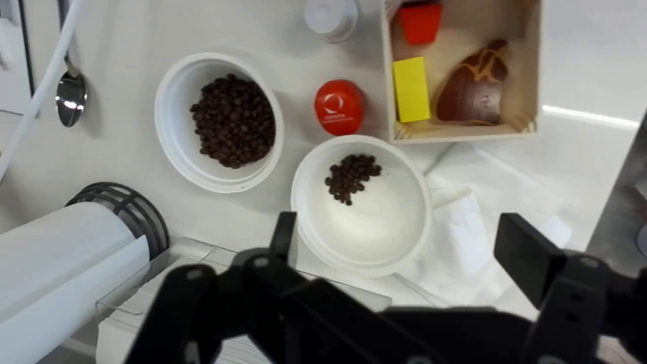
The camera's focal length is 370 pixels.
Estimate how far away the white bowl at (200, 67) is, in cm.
39.3
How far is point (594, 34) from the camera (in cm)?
34.3
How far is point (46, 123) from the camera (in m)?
0.527
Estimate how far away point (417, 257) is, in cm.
42.7
